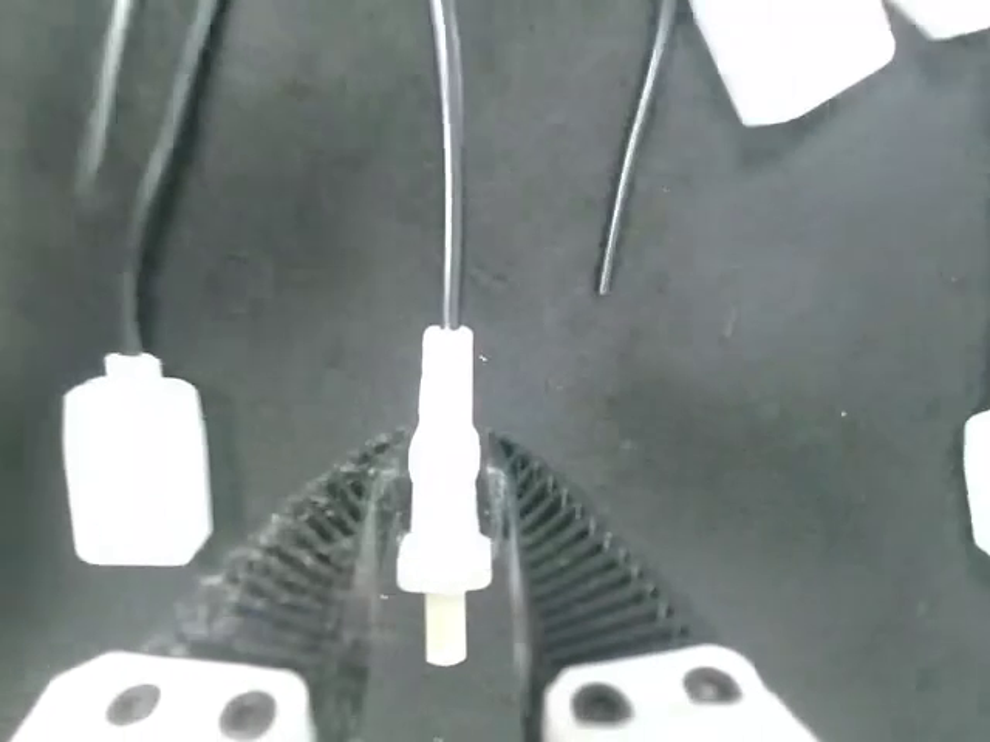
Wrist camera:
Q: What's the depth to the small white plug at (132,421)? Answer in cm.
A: 18.8 cm
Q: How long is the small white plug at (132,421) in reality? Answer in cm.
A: 5.8 cm
